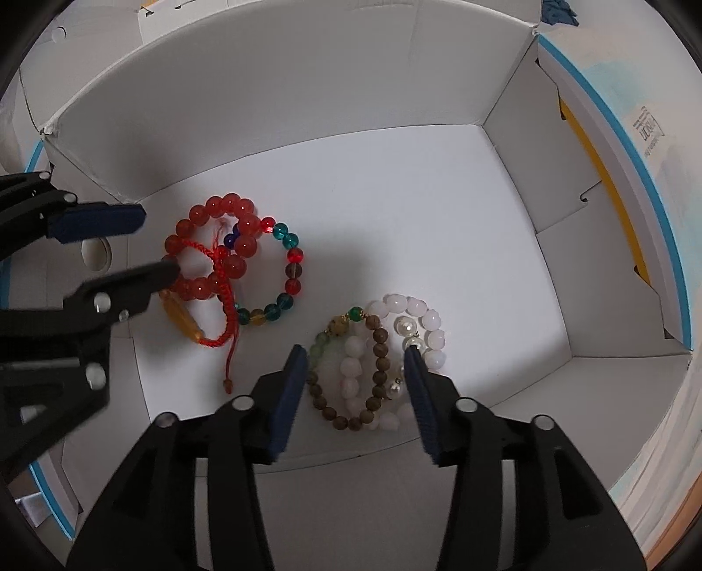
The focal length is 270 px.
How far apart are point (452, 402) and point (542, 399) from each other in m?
0.107

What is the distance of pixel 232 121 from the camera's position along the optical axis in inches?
5.43

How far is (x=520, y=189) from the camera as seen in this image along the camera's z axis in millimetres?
182

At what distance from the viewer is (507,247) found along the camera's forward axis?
176 mm

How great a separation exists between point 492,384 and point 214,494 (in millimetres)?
170

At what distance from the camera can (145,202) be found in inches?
6.46

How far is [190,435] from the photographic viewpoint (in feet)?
0.199

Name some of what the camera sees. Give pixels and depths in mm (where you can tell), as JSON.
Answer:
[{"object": "white cardboard box", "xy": [307, 110], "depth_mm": 152}, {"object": "brown bead bracelet", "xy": [377, 356]}]

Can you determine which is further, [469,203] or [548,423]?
[469,203]

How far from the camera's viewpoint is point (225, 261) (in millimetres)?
139

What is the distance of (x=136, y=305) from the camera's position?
0.270ft

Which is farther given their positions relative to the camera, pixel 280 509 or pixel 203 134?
pixel 203 134

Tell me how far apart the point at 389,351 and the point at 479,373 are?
0.211 feet

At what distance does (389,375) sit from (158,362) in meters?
0.155

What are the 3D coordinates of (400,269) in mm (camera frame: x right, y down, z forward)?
(26, -11, 167)

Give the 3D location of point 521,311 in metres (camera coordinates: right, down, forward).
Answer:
(0.117, 0.018, 0.168)

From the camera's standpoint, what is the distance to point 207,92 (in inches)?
4.28

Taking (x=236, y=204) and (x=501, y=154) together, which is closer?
(x=236, y=204)
